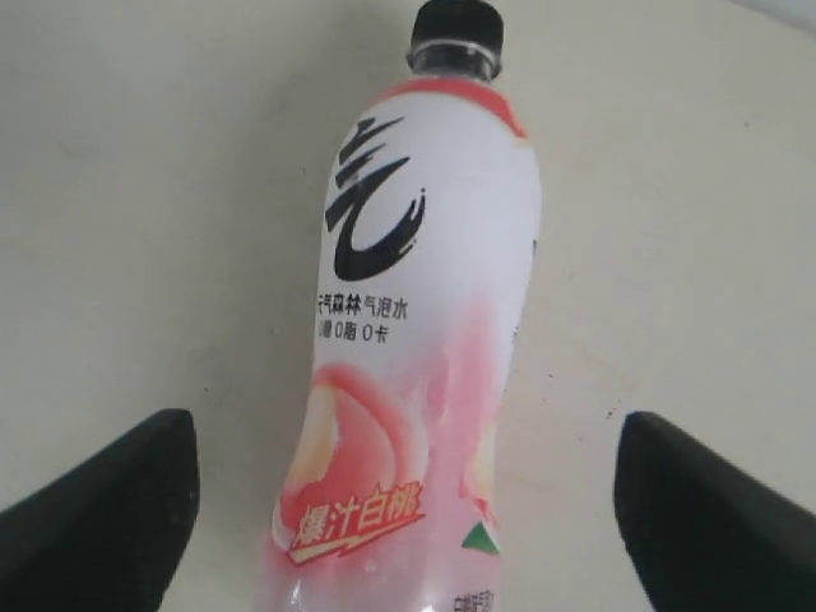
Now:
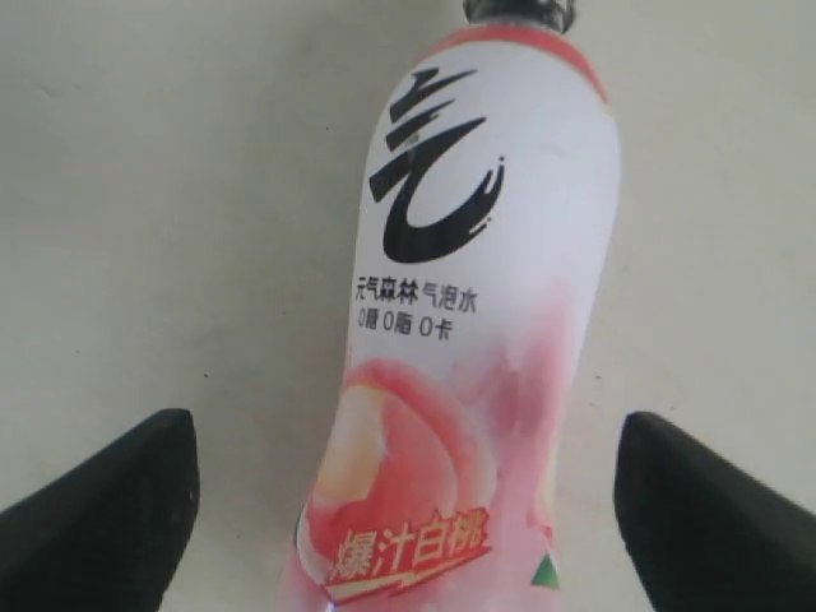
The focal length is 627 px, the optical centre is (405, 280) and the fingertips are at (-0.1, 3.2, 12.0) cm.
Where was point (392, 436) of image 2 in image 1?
[343, 426]
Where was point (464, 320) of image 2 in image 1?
[397, 325]
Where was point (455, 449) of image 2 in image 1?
[393, 433]
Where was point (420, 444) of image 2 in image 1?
[364, 431]
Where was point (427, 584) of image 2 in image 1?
[369, 545]
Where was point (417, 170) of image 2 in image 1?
[358, 203]
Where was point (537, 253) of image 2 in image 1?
[457, 266]
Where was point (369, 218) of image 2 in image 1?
[325, 245]
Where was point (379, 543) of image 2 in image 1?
[331, 514]
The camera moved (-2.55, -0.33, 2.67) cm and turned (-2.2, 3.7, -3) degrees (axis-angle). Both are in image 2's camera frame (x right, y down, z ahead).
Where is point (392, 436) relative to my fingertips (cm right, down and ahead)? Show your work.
Same point in image 1: (343, 426)
Lens distortion: small
With the camera's turn undone = (343, 426) rotated by (2.2, -3.7, 3) degrees = (296, 398)
Shift in x = 296 - 392 = -96 px
Pixels from centre = 296 - 405 = -109 px
Depth = (focal length × move right - pixels from centre × move ahead) / shift = (627 × (-2.55) - (-109) × 2.67) / (-96) = (-1598.85 - (-291.03)) / (-96) = -1307.82 / (-96) = 13.6 cm
Right of the camera = (x - centre x) × depth / focal length = (392 - 405) × 13.6 / 627 = -0.3 cm
Down from the camera = (y - centre y) × depth / focal length = (436 - 280) × 13.6 / 627 = 3.4 cm
Offset = (right, down, depth) - fingertips = (-0.3, 3.4, 13.6) - (-0.1, 3.2, 12.0) = (-0.2, 0.2, 1.6) cm
Between the fingers? maybe
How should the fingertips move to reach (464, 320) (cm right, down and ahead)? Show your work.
Same point in image 1: (397, 325)
Lens distortion: small
With the camera's turn undone = (397, 325) rotated by (2.2, -3.7, 3) degrees = (355, 299)
Shift in x = 355 - 464 = -109 px
Pixels from centre = 355 - 405 = -50 px
Depth = (focal length × move right - pixels from centre × move ahead) / shift = (627 × (-2.55) - (-50) × 2.67) / (-109) = (-1598.85 - (-133.5)) / (-109) = -1465.35 / (-109) = 13.4 cm
Right of the camera = (x - centre x) × depth / focal length = (464 - 405) × 13.4 / 627 = 1.3 cm
Down from the camera = (y - centre y) × depth / focal length = (320 - 280) × 13.4 / 627 = 0.9 cm
Offset = (right, down, depth) - fingertips = (1.3, 0.9, 13.4) - (-0.1, 3.2, 12.0) = (1.4, -2.3, 1.4) cm
Between the fingers? no
